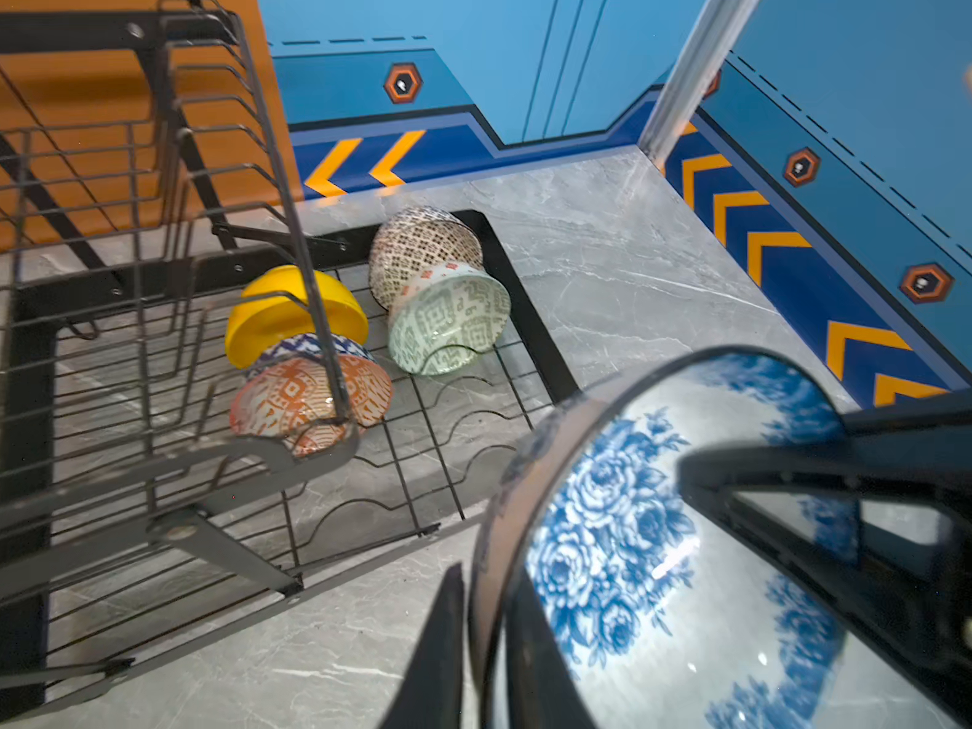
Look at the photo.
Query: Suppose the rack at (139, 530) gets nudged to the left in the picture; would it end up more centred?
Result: no
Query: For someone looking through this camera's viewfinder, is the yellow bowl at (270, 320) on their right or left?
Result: left
